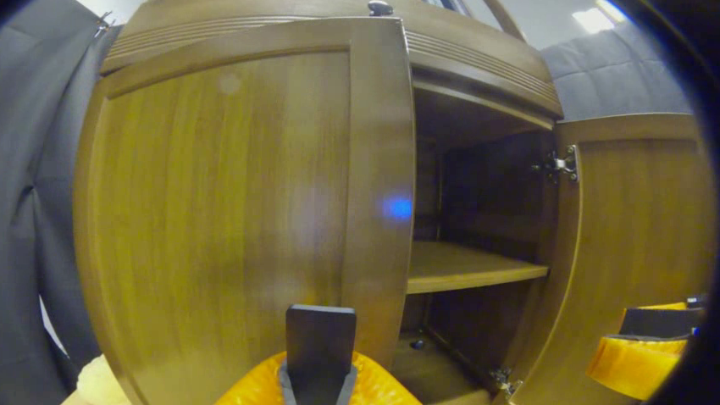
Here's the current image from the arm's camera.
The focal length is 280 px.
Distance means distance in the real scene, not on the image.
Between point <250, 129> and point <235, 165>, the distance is 3 centimetres.
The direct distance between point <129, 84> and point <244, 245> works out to 23 centimetres.
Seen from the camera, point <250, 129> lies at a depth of 18 centimetres.
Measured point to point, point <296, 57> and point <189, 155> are 12 centimetres apart.
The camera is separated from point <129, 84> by 17 centimetres.
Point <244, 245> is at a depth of 17 centimetres.
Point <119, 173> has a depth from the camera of 17 centimetres.
